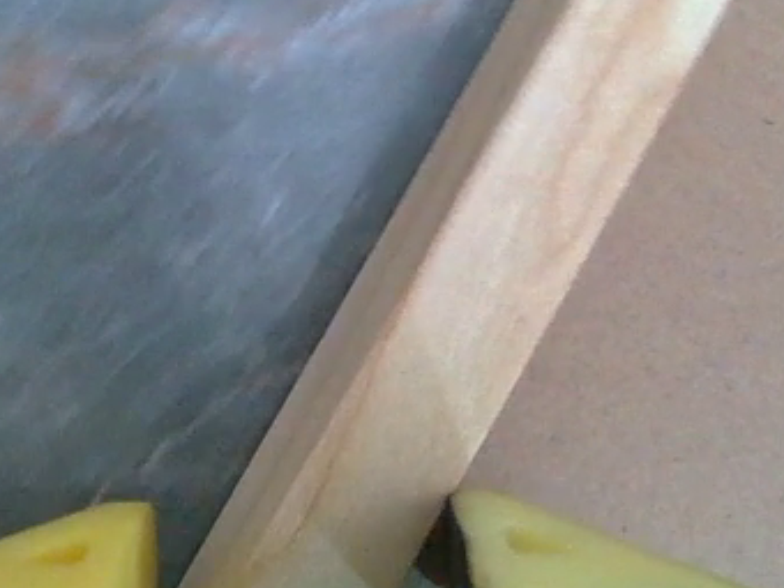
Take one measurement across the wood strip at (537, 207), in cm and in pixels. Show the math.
True size ≈ 1.9 cm
Edge pixels: (434, 149), (594, 240)
Apparent size = √((594 − 434)² + (240 − 149)²) = 184 px
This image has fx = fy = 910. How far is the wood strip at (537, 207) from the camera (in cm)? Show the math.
Distance from the camera = focal length × true size / apparent size = 910 × 1.9 / 184 = 9.4 cm
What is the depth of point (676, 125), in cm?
10.9
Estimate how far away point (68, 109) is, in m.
0.09
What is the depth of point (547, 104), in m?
0.09
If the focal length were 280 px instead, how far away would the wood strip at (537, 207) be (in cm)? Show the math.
Distance from the camera = focal length × true size / apparent size = 280 × 1.9 / 184 = 2.9 cm
